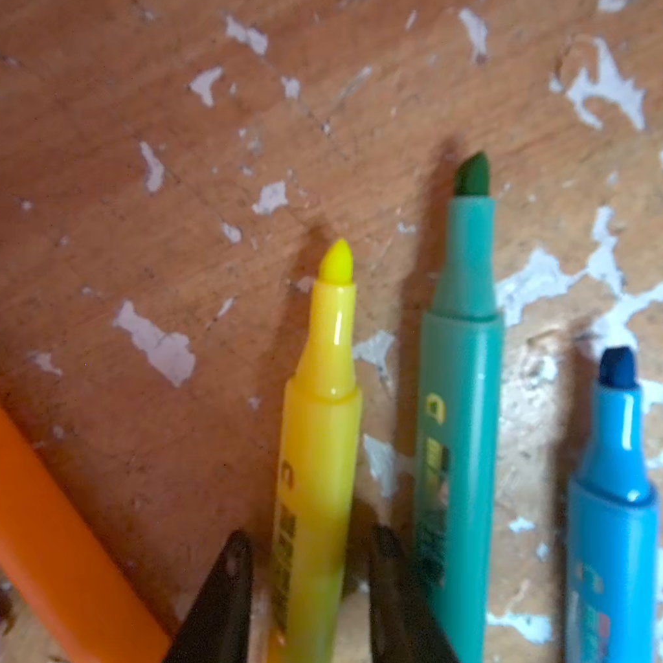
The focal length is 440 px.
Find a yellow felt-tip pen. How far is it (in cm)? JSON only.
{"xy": [318, 443], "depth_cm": 7.9}
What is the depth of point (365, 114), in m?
0.08
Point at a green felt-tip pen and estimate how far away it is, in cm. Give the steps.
Position in the image: (458, 415)
Endpoints: (417, 417), (498, 422)
Span in the image = √((498 - 417)² + (422 - 417)²) = 81 px
Actual span ≈ 1.4 cm
Depth = focal length × actual span / span in the image = 440 × 1.4 / 81 = 7.6 cm
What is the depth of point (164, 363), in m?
0.09
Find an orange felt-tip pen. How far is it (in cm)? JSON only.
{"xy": [32, 510], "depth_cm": 8.7}
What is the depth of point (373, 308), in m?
0.09
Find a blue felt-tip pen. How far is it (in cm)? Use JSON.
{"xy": [612, 535], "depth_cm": 8.2}
